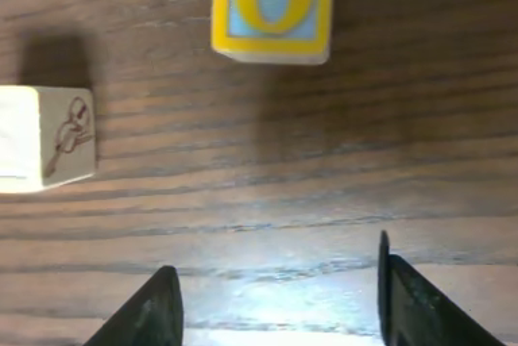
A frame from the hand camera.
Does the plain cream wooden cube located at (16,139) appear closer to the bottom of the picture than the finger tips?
no
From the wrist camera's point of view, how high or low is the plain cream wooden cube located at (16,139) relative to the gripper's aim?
up: 2.1 cm
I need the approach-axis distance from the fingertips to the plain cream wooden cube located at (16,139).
around 3.9 cm
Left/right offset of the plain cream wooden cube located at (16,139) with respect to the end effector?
left: 7.2 cm
